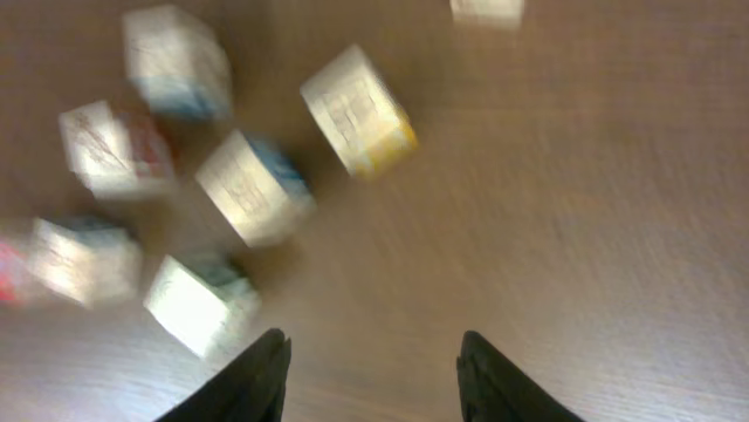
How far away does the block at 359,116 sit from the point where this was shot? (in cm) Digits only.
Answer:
14.9
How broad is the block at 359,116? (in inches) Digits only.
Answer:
1.2
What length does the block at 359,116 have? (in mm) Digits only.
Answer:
57
